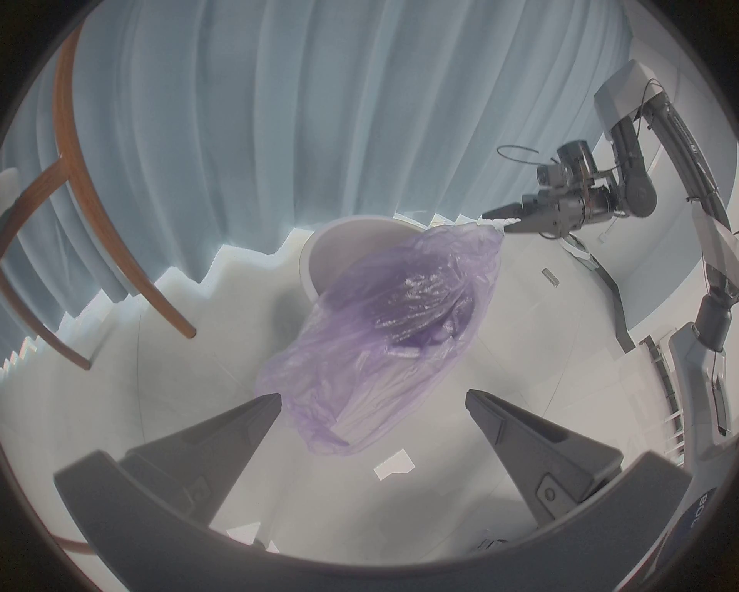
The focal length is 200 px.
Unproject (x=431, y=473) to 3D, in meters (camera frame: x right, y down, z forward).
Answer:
(0.113, 0.321, 0.278)

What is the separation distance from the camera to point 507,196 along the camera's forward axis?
874 mm

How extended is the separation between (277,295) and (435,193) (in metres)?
0.60

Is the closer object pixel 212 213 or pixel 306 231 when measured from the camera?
pixel 212 213

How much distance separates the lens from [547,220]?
0.591 ft

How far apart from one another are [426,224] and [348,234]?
545mm

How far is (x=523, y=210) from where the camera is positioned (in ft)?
0.86

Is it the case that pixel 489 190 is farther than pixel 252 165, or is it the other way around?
pixel 489 190

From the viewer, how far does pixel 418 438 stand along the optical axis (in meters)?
0.32

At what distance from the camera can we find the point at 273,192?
0.39 metres

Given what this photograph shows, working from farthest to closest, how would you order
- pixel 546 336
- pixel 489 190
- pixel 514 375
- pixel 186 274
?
1. pixel 489 190
2. pixel 546 336
3. pixel 514 375
4. pixel 186 274

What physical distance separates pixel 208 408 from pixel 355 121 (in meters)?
0.61

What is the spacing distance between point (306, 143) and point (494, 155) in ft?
2.37

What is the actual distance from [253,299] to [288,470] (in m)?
0.35

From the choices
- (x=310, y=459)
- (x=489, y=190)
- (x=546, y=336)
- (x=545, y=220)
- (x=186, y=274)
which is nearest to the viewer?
(x=545, y=220)

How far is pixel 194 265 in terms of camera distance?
35.6 centimetres

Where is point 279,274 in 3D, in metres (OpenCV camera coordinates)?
(-0.228, -0.055, 0.483)

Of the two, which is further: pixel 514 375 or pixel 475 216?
pixel 475 216

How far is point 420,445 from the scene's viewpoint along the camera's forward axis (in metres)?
0.31

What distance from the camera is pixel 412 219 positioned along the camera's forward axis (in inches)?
28.79

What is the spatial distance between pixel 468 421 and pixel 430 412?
9.2 centimetres

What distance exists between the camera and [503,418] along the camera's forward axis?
62 mm

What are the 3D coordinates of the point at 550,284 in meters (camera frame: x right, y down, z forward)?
(0.918, -0.061, 0.788)
